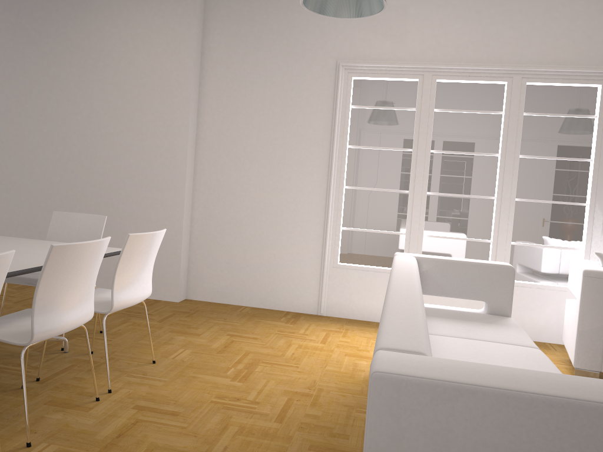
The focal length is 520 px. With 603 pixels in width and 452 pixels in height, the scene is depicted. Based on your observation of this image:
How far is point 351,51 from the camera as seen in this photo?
5078mm

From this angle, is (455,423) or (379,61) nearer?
(455,423)

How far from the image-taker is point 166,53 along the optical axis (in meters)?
5.26

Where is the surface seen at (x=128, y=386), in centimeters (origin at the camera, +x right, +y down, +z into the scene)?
(-103, 103, 312)

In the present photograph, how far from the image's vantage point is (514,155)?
190 inches

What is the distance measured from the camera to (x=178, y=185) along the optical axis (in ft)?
17.4

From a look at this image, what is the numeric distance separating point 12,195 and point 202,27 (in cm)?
276

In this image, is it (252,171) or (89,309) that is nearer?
(89,309)

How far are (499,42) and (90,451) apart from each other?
4.56m

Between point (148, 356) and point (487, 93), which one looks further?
point (487, 93)

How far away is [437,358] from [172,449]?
1.62 meters

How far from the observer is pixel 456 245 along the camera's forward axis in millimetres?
5000

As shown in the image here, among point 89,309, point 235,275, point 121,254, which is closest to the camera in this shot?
point 89,309

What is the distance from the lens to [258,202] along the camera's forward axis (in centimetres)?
532

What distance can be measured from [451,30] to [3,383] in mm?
4537

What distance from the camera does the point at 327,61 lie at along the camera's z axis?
16.8ft

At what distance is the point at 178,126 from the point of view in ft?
17.3

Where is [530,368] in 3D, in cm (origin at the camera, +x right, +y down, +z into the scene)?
(103, 69, 235)

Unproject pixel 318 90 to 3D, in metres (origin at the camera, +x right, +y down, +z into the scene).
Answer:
(0.17, -1.23, 5.15)

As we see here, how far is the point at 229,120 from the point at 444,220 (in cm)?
237

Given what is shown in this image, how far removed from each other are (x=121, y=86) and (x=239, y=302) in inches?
100

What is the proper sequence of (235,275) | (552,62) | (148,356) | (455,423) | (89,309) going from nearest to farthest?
(455,423), (89,309), (148,356), (552,62), (235,275)

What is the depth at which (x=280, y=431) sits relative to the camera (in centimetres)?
269
